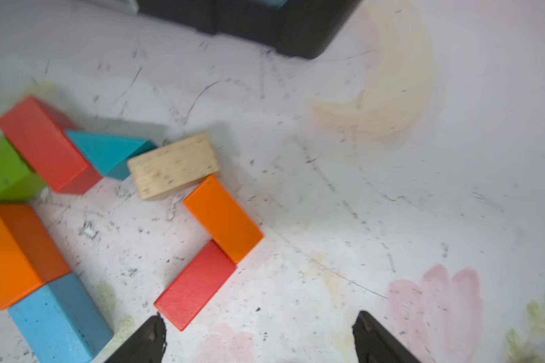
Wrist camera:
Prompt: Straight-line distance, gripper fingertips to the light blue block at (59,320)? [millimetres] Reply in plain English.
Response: The distance from the fingertips to the light blue block at (59,320) is 148 mm.

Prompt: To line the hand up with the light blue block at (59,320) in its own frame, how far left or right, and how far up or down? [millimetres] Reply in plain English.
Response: The sideways and vertical offset from the gripper's axis to the light blue block at (59,320) is 134 mm to the left and 49 mm down.

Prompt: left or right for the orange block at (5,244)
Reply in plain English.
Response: In the photo, the orange block at (5,244) is found to the left of the gripper.

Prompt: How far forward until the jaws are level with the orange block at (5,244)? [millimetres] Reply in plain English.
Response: Projected onto the approach axis, the distance from the fingertips to the orange block at (5,244) comes to 56 mm.

